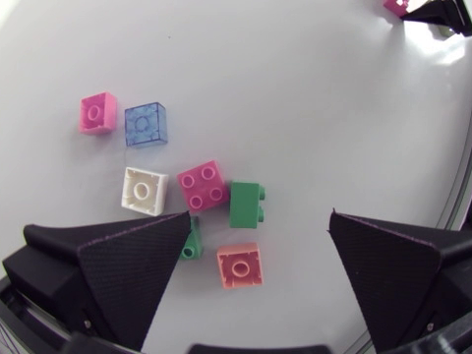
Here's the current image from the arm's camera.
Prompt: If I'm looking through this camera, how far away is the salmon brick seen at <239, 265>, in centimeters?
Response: around 15.6 centimeters

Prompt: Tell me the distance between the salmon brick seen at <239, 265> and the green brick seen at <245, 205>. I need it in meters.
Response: around 0.052 meters

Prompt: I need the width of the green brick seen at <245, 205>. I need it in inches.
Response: around 0.8 inches

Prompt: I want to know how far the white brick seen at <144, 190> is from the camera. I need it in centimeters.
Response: around 15.8 centimeters

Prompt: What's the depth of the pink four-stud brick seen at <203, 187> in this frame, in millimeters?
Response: around 156 millimeters

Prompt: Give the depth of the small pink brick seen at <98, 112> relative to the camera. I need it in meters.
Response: around 0.150 meters

